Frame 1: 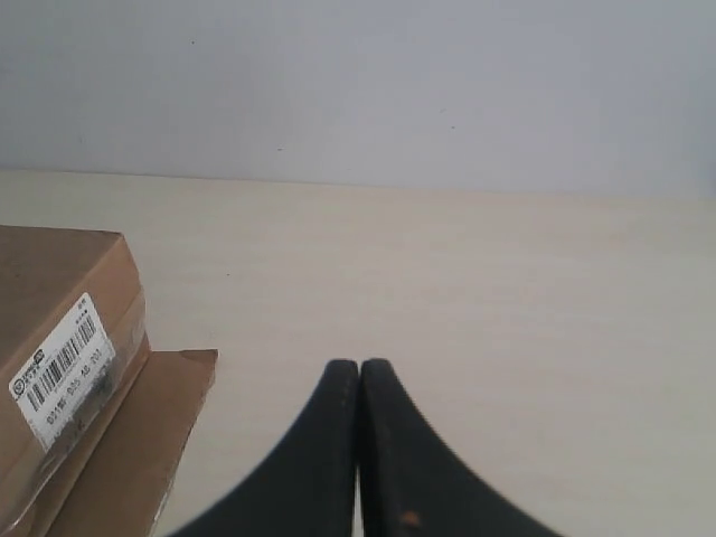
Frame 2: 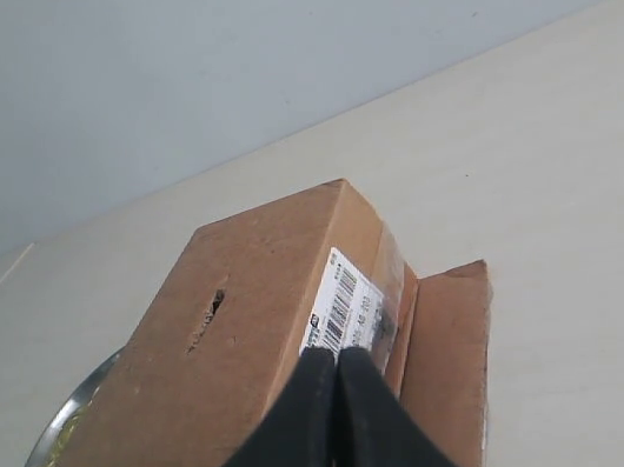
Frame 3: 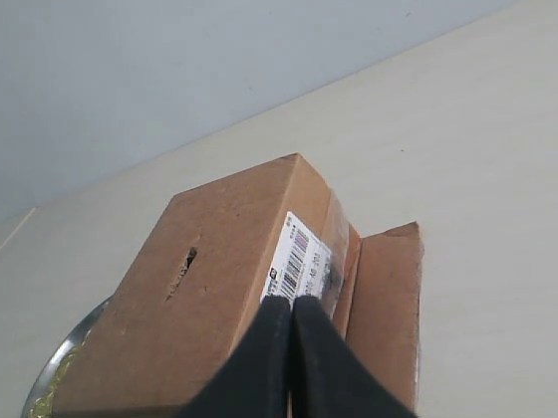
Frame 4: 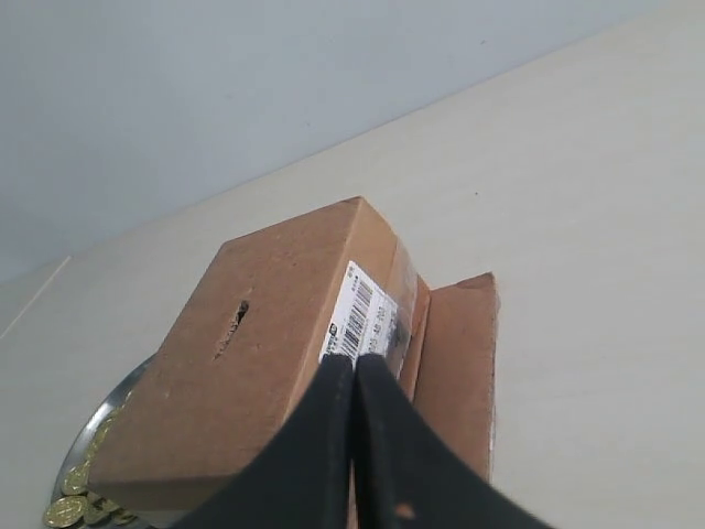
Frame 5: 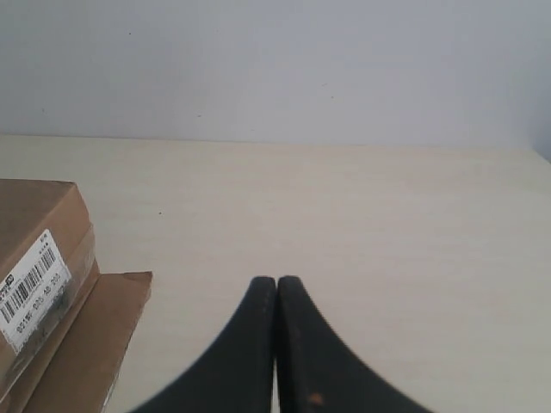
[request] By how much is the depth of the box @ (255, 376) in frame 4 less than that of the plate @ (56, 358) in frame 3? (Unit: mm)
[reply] 242 mm
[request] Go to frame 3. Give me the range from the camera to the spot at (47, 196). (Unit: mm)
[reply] about 989 mm
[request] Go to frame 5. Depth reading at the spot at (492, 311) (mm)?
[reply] about 380 mm
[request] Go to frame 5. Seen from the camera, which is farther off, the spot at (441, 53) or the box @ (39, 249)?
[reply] the spot at (441, 53)
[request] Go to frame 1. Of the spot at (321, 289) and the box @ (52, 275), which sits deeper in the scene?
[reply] the spot at (321, 289)
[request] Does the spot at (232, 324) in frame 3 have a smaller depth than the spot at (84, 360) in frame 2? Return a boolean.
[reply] true
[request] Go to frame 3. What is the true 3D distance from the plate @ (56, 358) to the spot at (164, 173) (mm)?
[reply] about 344 mm
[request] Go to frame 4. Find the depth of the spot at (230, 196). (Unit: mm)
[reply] about 814 mm
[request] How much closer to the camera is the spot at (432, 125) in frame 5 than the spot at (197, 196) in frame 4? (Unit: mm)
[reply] 189 mm
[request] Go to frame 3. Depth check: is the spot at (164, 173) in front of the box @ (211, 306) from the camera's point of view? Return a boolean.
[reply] false
